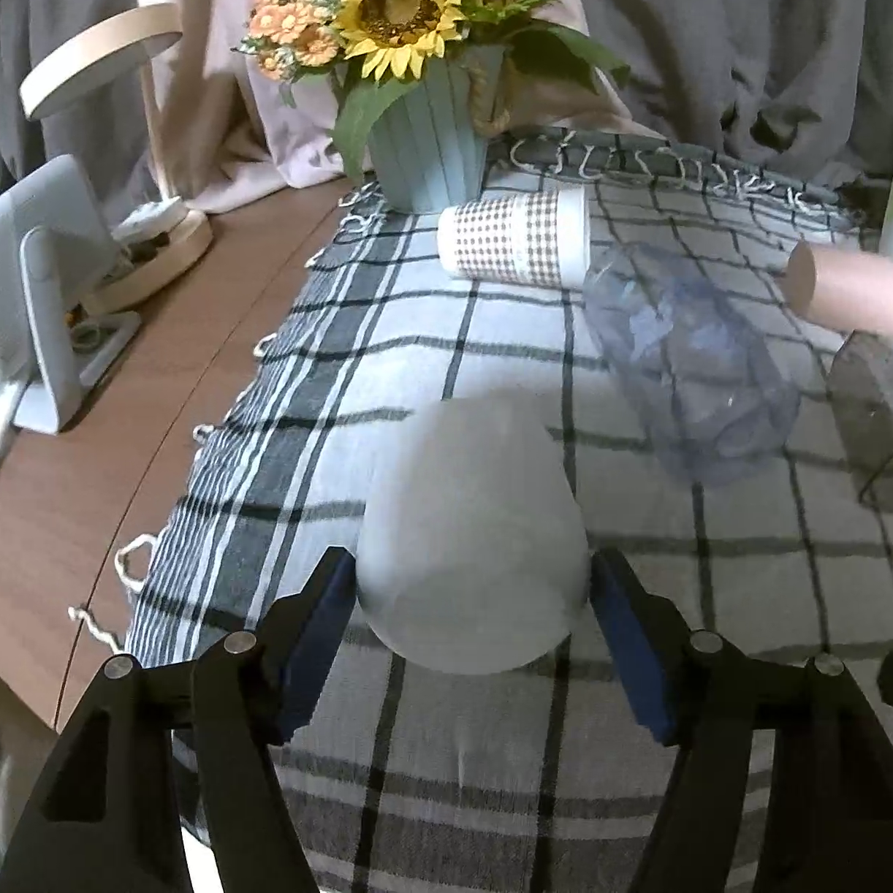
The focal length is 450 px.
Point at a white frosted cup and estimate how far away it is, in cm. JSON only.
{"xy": [469, 543], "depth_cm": 10.1}
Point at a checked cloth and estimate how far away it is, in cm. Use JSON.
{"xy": [403, 784], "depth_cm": 11.8}
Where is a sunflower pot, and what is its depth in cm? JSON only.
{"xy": [429, 141], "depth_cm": 30.9}
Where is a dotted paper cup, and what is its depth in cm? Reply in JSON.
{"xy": [514, 236], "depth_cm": 24.5}
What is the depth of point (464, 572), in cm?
9.9
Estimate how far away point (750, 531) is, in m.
0.169
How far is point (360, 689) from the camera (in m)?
0.140
